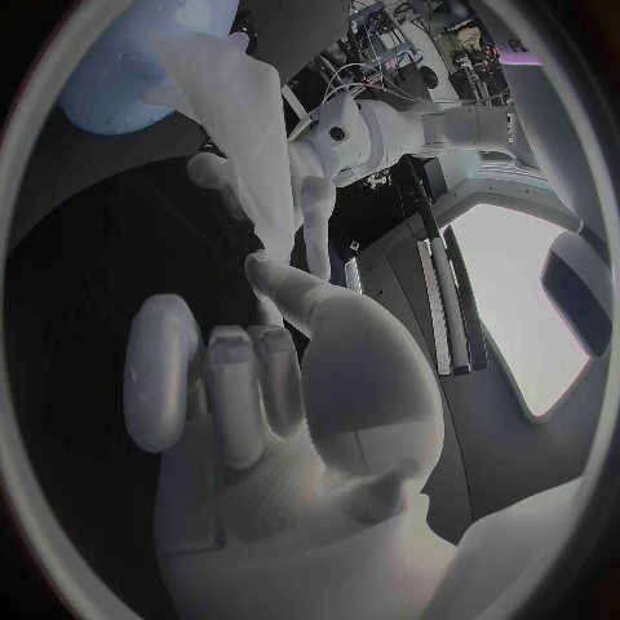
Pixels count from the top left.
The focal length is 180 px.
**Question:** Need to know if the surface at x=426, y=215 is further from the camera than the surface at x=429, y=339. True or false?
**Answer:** False

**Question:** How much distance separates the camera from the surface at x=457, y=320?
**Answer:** 36.2 centimeters

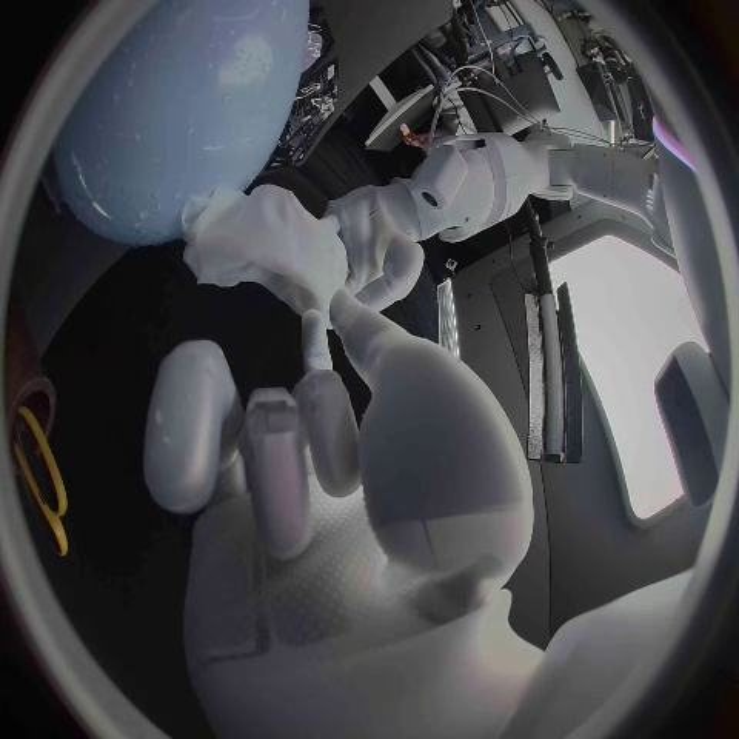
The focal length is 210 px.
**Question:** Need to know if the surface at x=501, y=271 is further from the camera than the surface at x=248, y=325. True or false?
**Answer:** True

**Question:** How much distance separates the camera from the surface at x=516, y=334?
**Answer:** 156.5 centimeters

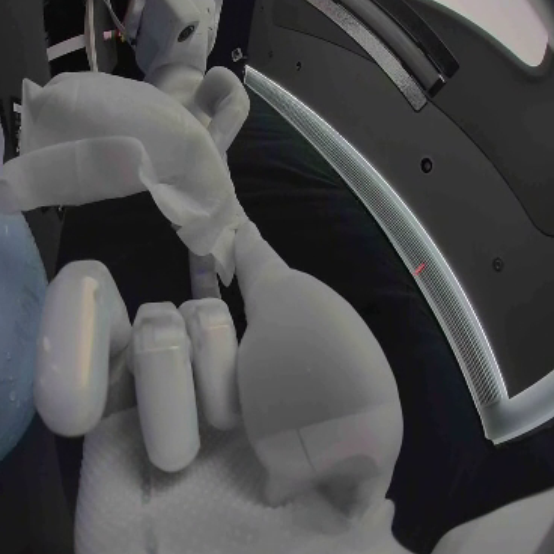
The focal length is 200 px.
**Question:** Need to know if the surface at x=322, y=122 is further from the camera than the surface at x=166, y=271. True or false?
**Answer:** True

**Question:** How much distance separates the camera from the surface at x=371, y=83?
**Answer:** 114.0 centimeters

